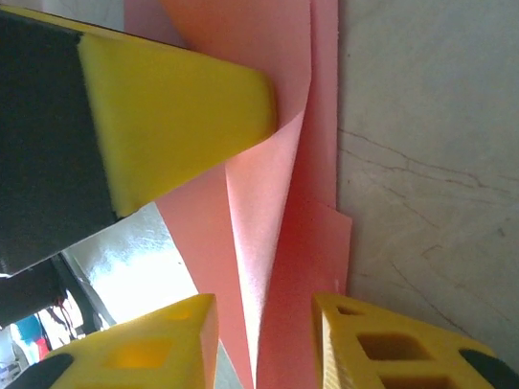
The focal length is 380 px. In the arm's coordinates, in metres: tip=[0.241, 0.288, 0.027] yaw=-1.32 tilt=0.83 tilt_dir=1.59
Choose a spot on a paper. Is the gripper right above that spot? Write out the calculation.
Paper: pixel (281, 258)
Going straight down, the gripper lands at: (305, 288)
Error right in the image: about -0.009 m
Error up in the image: about 0.006 m
Image right, in the arm's axes = (cos(yaw), sin(yaw)) = (cos(-1.32), sin(-1.32)) = (0.248, -0.969)
Image up, in the arm's axes = (-sin(yaw), cos(yaw)) = (0.969, 0.248)
Move = error right * image right + error up * image up = -0.009 * (0.248, -0.969) + 0.006 * (0.969, 0.248) = (0.004, 0.010) m
Goal = tip + move = (0.241, 0.288) + (0.004, 0.010) = (0.245, 0.298) m
Length of the move = sqrt(0.004^2 + 0.010^2) = 0.011 m
Lined up (within 0.02 m)? 0.011 < 0.02, so yes
